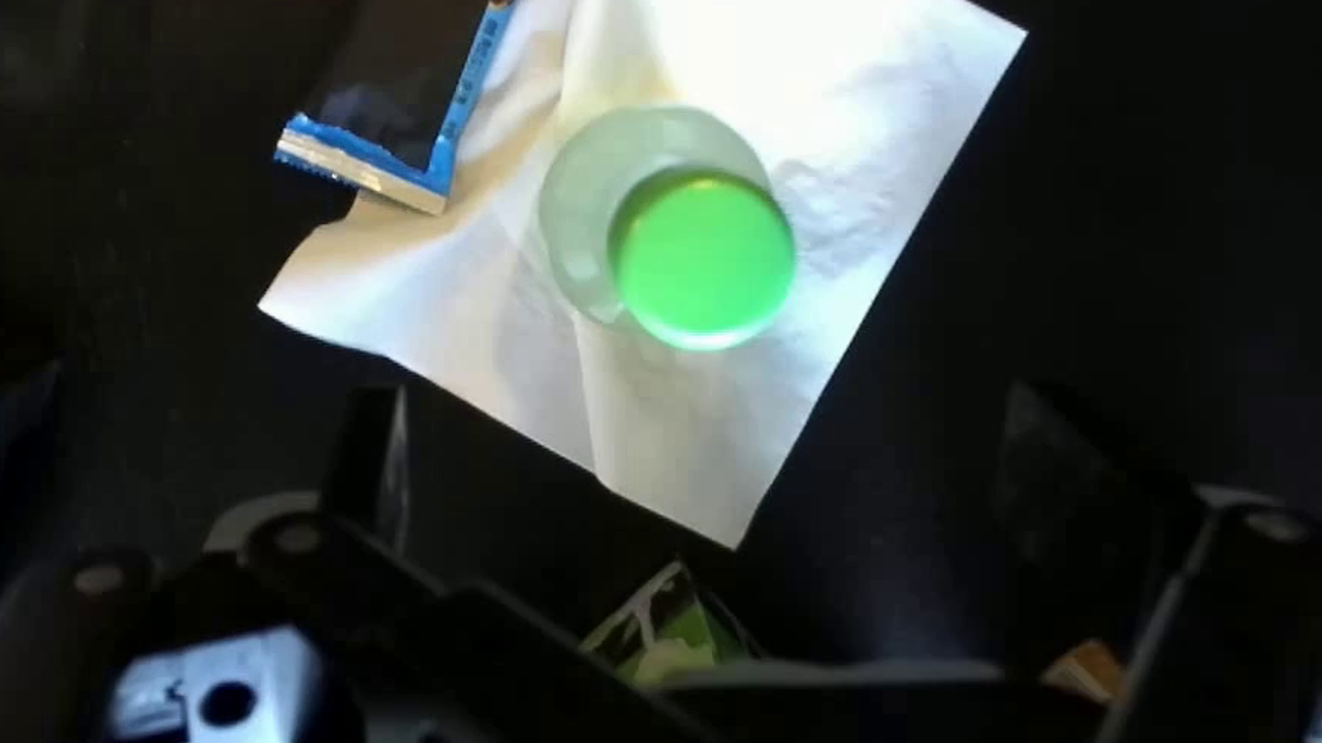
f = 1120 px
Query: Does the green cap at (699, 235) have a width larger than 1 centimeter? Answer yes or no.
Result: yes
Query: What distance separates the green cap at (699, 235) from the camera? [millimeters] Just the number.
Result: 154
